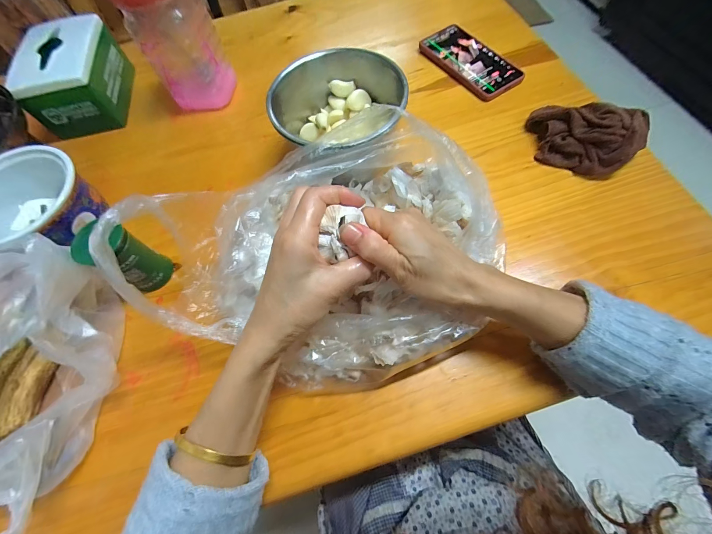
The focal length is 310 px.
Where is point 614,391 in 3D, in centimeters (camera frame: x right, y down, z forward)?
(20.6, 9.9, 24.4)

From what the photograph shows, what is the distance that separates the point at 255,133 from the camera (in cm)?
45.8

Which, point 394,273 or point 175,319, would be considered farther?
point 175,319

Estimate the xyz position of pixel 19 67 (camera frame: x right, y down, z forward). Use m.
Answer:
(-0.451, -0.268, 0.412)

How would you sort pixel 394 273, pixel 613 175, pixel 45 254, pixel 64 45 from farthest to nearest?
pixel 64 45
pixel 613 175
pixel 45 254
pixel 394 273

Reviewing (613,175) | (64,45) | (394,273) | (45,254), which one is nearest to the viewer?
(394,273)

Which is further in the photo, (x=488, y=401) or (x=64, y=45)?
(x=64, y=45)

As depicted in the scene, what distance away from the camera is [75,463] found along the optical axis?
27.9 cm

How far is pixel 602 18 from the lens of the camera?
1.589 meters

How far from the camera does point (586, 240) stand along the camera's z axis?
0.350 m

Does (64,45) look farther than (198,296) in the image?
Yes

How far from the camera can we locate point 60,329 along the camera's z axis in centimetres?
29.0

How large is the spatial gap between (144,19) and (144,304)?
1.206 ft

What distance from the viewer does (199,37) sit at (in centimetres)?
41.2

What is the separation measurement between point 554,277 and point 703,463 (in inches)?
6.87

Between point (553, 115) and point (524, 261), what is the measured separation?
20.0 centimetres

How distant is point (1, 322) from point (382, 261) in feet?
1.173

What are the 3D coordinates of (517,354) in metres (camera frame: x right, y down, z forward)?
(0.158, 0.086, 0.302)

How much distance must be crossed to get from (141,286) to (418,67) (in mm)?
488

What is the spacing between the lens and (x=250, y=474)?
10.21 inches

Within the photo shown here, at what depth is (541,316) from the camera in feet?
0.762

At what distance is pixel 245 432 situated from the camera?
233 millimetres

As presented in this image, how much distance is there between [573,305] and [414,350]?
130 mm
